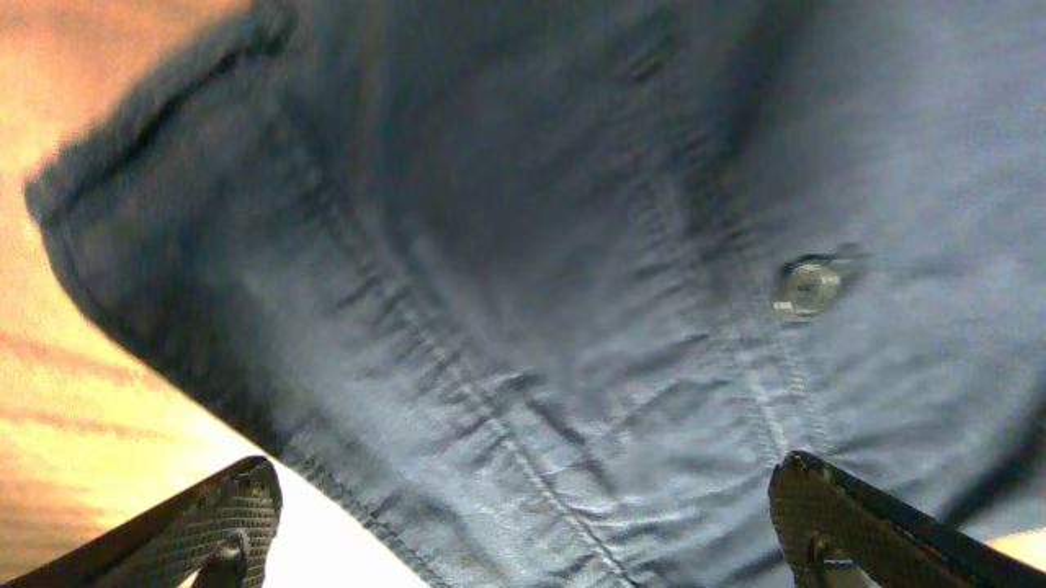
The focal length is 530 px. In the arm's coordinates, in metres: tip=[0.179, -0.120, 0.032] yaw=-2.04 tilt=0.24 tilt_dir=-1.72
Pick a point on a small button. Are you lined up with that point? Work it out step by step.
Small button: at (811, 283)
Spot straight below the gripper: (484, 364)
Error right in the picture ≈ 0.092 m
Error up in the picture ≈ 0.016 m
Picture right, in the arm's axes = (cos(yaw), sin(yaw)) = (cos(-2.04), sin(-2.04)) = (-0.452, -0.892)
Picture up, in the arm's axes = (-sin(yaw), cos(yaw)) = (0.892, -0.452)
Move = error right × picture right + error up × picture up = 0.092 × (-0.452, -0.892) + 0.016 × (0.892, -0.452) = (-0.027, -0.089) m
Target = tip + move = (0.179, -0.120) + (-0.027, -0.089) = (0.152, -0.209) m
Distance to move = √((-0.027)² + (-0.089)²) = 0.093 m
Lined up (within 0.02 m)? 0.093 ≥ 0.02, so no
